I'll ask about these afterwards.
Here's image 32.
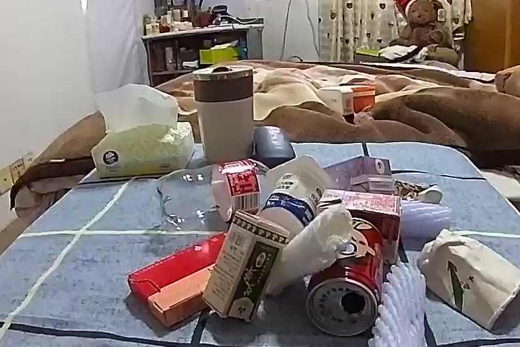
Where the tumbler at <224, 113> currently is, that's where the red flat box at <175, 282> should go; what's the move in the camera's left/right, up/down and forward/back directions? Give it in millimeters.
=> 4 millimetres right; 199 millimetres up; 235 millimetres forward.
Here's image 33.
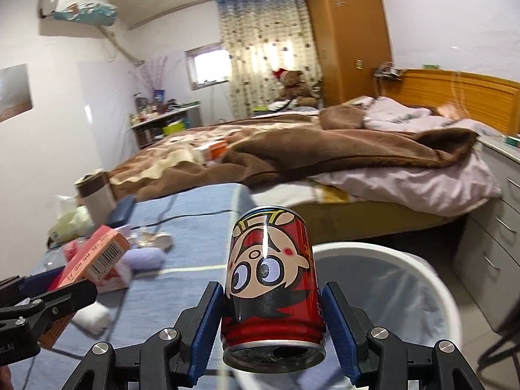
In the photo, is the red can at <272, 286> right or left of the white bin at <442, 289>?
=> Left.
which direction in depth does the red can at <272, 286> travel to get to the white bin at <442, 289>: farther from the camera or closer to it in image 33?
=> Farther.
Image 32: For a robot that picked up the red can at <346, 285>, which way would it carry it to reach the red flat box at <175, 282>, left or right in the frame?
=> Left.
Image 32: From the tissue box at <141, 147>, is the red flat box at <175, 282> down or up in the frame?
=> Down.
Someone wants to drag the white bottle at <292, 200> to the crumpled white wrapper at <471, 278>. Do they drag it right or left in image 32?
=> Right.
